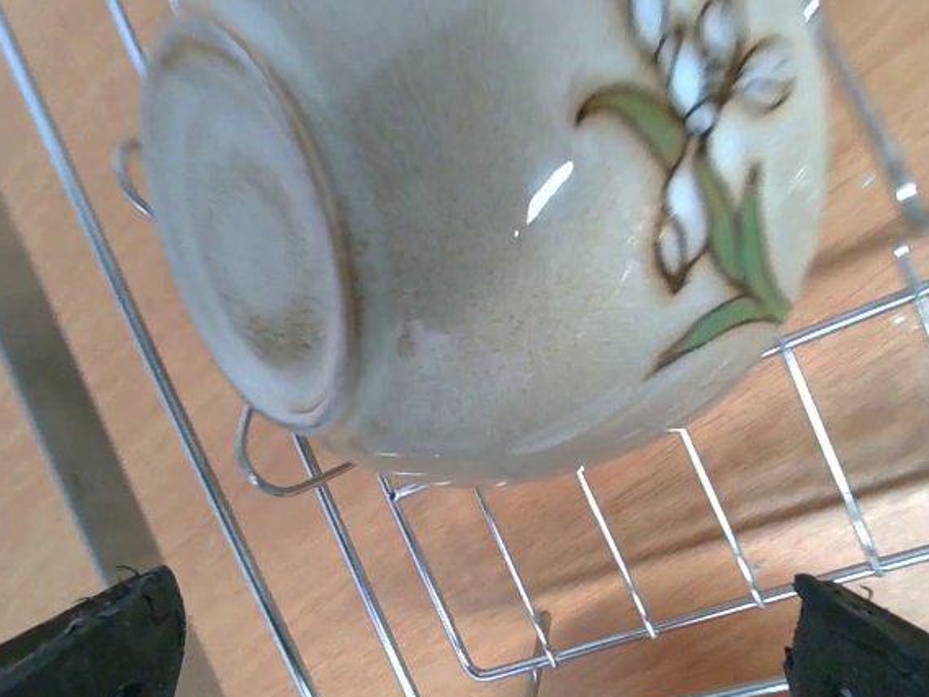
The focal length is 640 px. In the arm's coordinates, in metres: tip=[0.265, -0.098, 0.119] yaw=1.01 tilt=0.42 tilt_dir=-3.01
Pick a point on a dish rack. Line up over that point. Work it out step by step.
Dish rack: pixel (905, 195)
Spot straight below the gripper: (583, 449)
Gap right in the image: about 0.082 m
Gap up in the image: about 0.075 m
Image right, in the arm's axes = (cos(yaw), sin(yaw)) = (cos(1.01), sin(1.01)) = (0.532, 0.847)
Image up, in the arm's axes = (-sin(yaw), cos(yaw)) = (-0.847, 0.532)
Move = gap right * image right + gap up * image up = 0.082 * (0.532, 0.847) + 0.075 * (-0.847, 0.532) = (-0.020, 0.109) m
Goal = tip + move = (0.265, -0.098) + (-0.020, 0.109) = (0.245, 0.011) m
Distance to move = sqrt((-0.020)^2 + 0.109^2) = 0.111 m
Lined up to begin with (within 0.02 m)? 0.111 >= 0.02, so no
